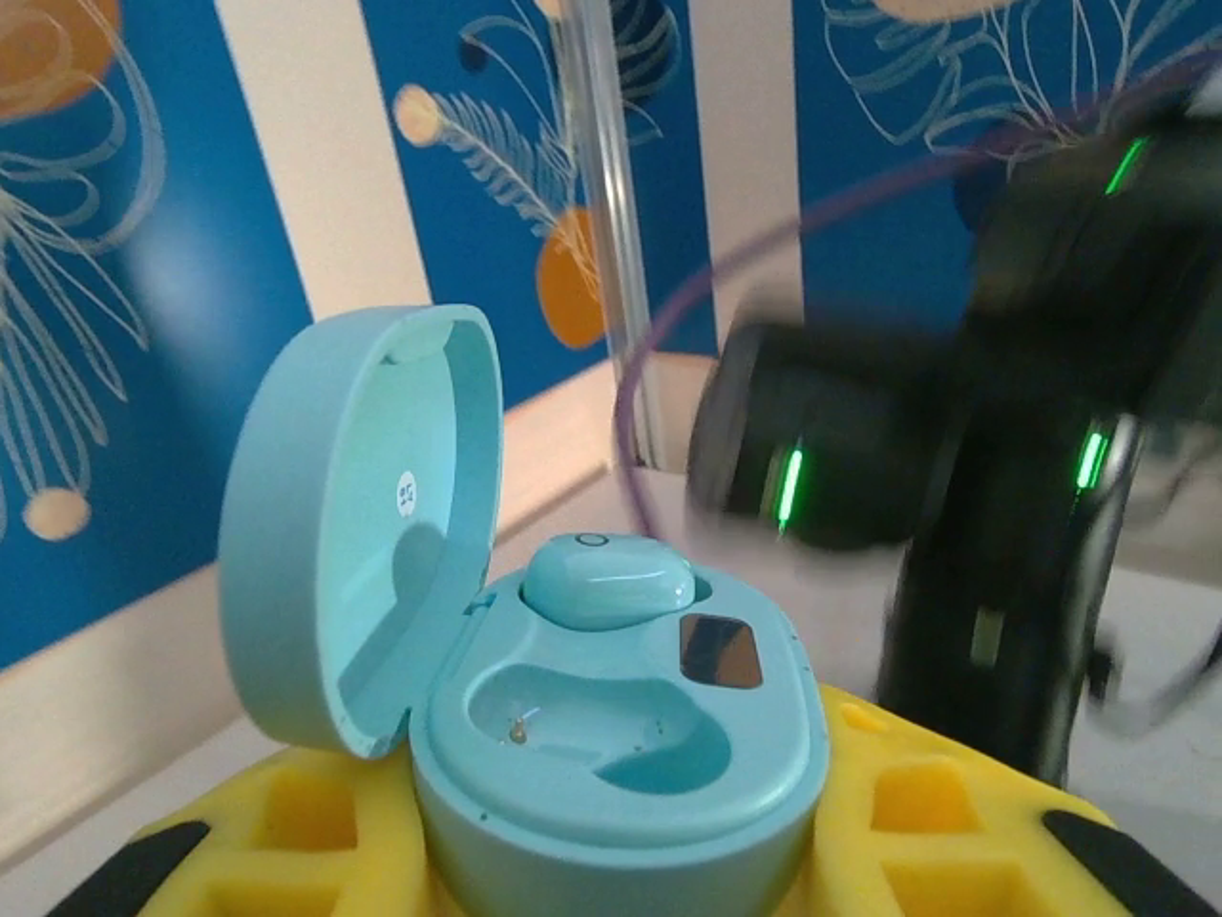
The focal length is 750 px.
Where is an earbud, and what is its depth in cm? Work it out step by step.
Position in the image: (587, 581)
Edge pixels: (524, 581), (694, 581)
Size in pixels = 694 - 524 = 170 px
Physical size ~ 2.0 cm
Distance = focal length * physical size / size in pixels = 750 * 2.0 / 170 = 8.8 cm
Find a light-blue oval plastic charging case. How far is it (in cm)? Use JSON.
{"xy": [608, 711], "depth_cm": 7.3}
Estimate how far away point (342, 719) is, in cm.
6.2
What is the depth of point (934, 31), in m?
0.633
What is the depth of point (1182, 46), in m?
0.543
